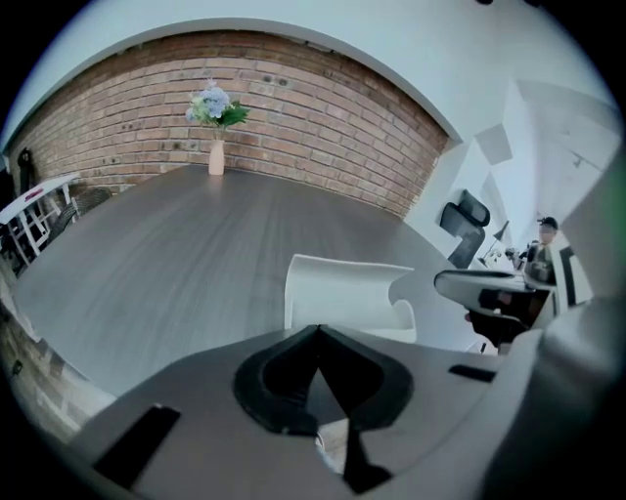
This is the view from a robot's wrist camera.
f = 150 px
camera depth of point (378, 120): 58.1 centimeters
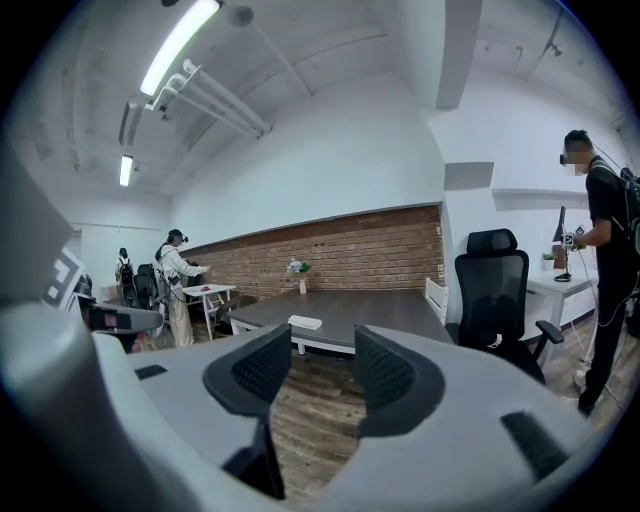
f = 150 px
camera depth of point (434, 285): 80.0 centimeters
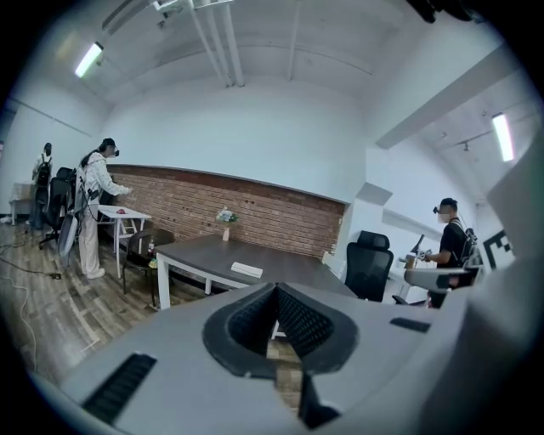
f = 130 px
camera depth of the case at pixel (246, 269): 64.0 centimeters
